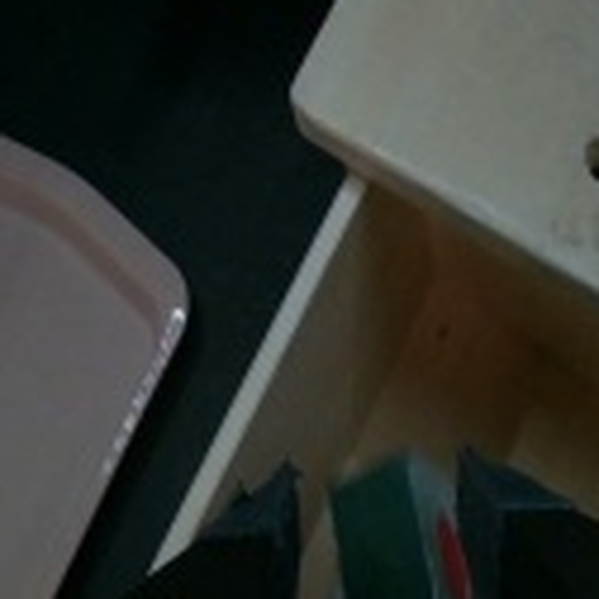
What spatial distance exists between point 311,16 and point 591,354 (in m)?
0.17

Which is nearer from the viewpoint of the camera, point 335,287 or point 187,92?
point 335,287

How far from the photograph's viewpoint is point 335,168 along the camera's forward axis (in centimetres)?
29.9

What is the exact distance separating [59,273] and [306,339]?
0.534 ft

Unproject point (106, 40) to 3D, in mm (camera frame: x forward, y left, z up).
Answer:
(352, 86, 86)

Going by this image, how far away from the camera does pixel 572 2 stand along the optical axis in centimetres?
17.3

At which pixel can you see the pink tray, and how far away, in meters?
(2, 373), 0.304 meters

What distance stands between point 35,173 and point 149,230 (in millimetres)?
52

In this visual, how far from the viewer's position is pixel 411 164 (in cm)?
16.8

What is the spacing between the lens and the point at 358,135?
174 millimetres

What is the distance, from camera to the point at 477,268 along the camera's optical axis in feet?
0.77

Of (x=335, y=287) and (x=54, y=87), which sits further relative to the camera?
(x=54, y=87)

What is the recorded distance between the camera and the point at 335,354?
204 mm

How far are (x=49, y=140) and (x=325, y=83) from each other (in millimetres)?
197

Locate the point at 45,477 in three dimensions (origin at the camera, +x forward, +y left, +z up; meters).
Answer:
(0.283, 0.095, -0.051)

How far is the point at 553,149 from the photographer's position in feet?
0.53

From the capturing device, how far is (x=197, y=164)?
316 millimetres

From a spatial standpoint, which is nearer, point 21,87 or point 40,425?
point 40,425
